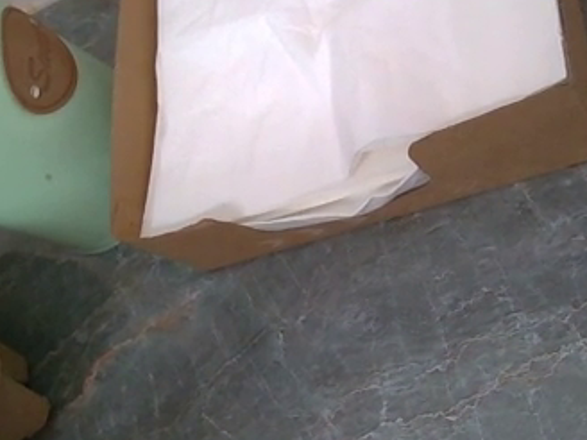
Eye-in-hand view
Compute the depth of pixel x=321, y=179 in camera coordinates.
Answer:
10.9 in.
How far from the camera would you say pixel x=421, y=9 is?
Answer:
10.4 in.
quick q: pixel x=471, y=58 farther from cam than pixel x=54, y=217? True or false?
Answer:
False.
Okay, pixel x=351, y=410 versus pixel x=99, y=88: which one's closer to the camera?
Answer:
Pixel x=351, y=410.
How far is pixel x=344, y=437 from where the picture was taken?
Answer:
11.2 in.
